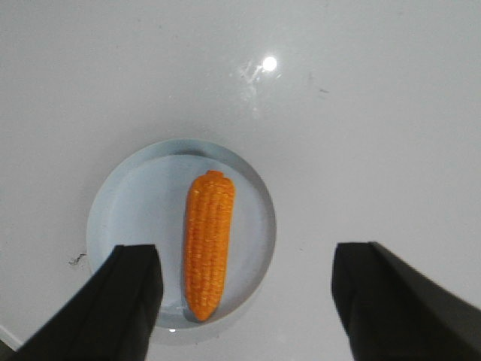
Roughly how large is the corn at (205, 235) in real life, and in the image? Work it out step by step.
Actual span ≈ 13.7 cm
Edges: (197, 319), (213, 171)
Span in pixels = √((213 - 197)² + (319 - 171)²) = 149 px
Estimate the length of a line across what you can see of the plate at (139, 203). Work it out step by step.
Actual span ≈ 18.6 cm
Edges: (114, 169), (255, 289)
Span in pixels = √((255 - 114)² + (289 - 169)²) = 185 px
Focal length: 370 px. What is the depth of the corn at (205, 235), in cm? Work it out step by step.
Distance = focal length · actual span / span in pixels = 370 · 13.7 / 149 = 34.0 cm
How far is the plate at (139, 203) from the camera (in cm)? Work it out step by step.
Distance = focal length · actual span / span in pixels = 370 · 18.6 / 185 = 37.2 cm
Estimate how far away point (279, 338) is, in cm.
36.1
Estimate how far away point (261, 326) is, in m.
0.362
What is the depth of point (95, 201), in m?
0.362
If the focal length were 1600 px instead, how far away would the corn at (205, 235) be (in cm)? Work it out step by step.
Distance = focal length · actual span / span in pixels = 1600 · 13.7 / 149 = 147.1 cm
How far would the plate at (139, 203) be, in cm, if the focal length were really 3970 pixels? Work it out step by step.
Distance = focal length · actual span / span in pixels = 3970 · 18.6 / 185 = 399.1 cm
